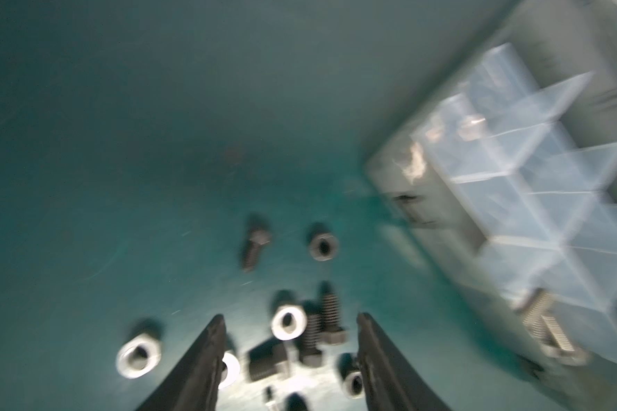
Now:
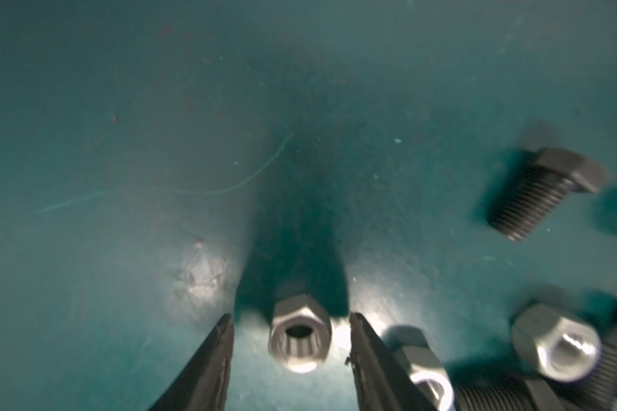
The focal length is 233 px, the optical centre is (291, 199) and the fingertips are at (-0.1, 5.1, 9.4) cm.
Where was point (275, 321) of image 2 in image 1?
[127, 351]
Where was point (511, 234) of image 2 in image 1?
[245, 269]
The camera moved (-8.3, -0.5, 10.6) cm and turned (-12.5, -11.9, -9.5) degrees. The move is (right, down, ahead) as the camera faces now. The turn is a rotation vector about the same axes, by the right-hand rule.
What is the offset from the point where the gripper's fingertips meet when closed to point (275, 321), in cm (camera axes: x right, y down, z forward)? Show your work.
In image 1: (127, 351)
Lens distortion: small
Without the rotation = (127, 351) rotated by (12.5, 11.9, 9.5) degrees = (188, 256)
Shift in x = 188 − 275 = -87 px
Pixels from centre = 188 − 291 = -103 px
Depth = (focal length × move right − pixels from centre × move ahead) ÷ shift = (233 × (-8.3) − (-103) × 10.6) ÷ (-87) = (-1933.9 − (-1091.8)) ÷ (-87) = -842.1 ÷ (-87) = 9.7 cm
Right of the camera ≈ -0.7 cm
Down from the camera ≈ 4.8 cm
Offset = (right, down, depth) − fingertips = (-0.7, 4.8, 9.7) − (-0.1, 5.1, 9.4) = (-0.6, -0.3, 0.3) cm
Between the fingers? yes
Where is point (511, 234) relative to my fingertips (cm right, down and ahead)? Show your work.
In image 1: (245, 269)
Lens distortion: small
Without the rotation = (245, 269) rotated by (12.5, 11.9, 9.5) degrees = (289, 211)
Shift in x = 289 − 511 = -222 px
Pixels from centre = 289 − 291 = -2 px
Depth = (focal length × move right − pixels from centre × move ahead) ÷ shift = (233 × (-8.3) − (-2) × 10.6) ÷ (-222) = (-1933.9 − (-21.2)) ÷ (-222) = -1912.7 ÷ (-222) = 8.6 cm
Right of the camera = (x − centre x) × depth ÷ focal length = (511 − 291) × 8.6 ÷ 233 = 8.1 cm
Down from the camera = (y − centre y) × depth ÷ focal length = (234 − 199) × 8.6 ÷ 233 = 1.3 cm
Offset = (right, down, depth) − fingertips = (8.1, 1.3, 8.6) − (-0.1, 5.1, 9.4) = (8.2, -3.8, -0.8) cm
Between the fingers? no
